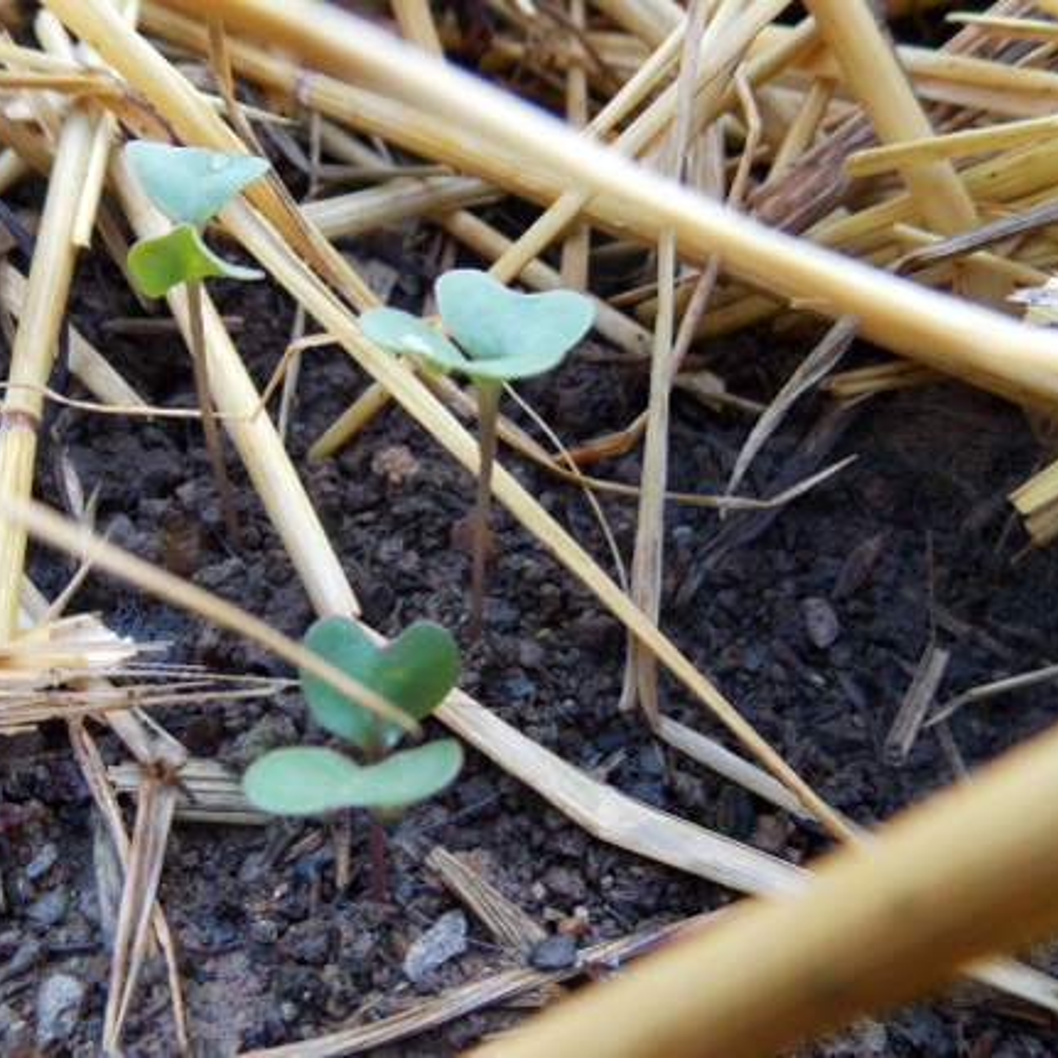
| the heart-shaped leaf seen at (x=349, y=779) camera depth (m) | 0.097 |
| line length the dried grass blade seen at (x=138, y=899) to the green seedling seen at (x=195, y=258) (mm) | 53 |
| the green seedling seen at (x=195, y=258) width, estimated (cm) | 1.1 |
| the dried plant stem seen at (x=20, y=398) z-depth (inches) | 5.1 |
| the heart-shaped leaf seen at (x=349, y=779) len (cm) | 1.4 |
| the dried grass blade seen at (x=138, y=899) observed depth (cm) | 11.2 |
